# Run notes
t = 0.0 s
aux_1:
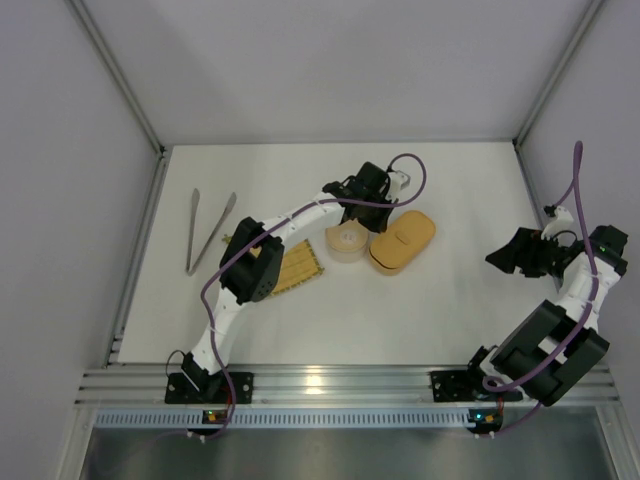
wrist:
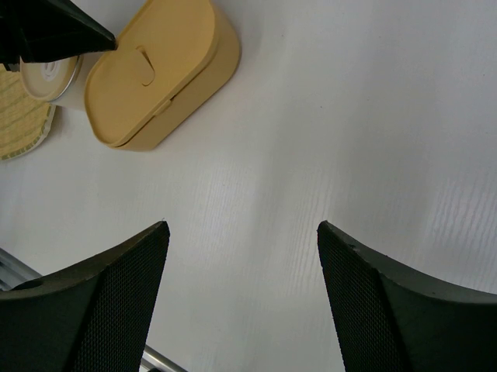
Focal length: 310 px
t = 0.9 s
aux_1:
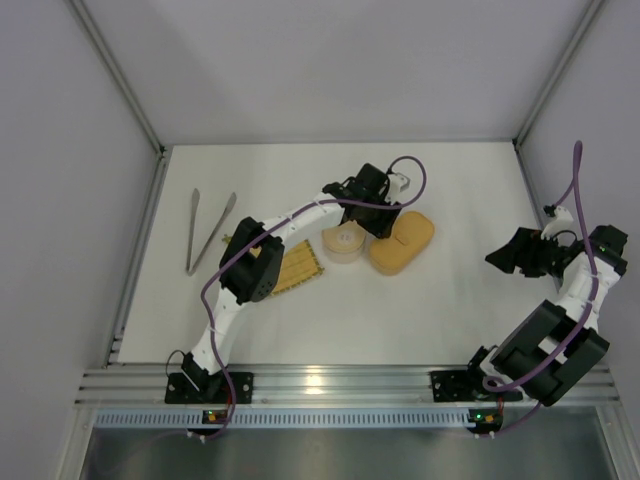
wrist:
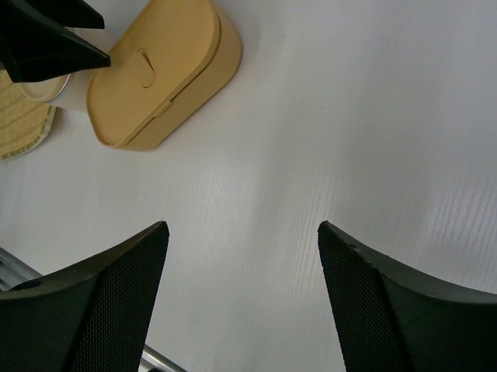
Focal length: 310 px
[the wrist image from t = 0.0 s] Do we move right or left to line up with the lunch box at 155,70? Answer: Left
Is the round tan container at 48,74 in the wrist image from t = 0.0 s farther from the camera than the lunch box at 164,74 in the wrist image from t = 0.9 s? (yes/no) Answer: Yes
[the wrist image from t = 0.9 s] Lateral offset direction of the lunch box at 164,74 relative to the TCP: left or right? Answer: Left
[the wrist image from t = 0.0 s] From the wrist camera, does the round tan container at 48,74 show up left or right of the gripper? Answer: Left
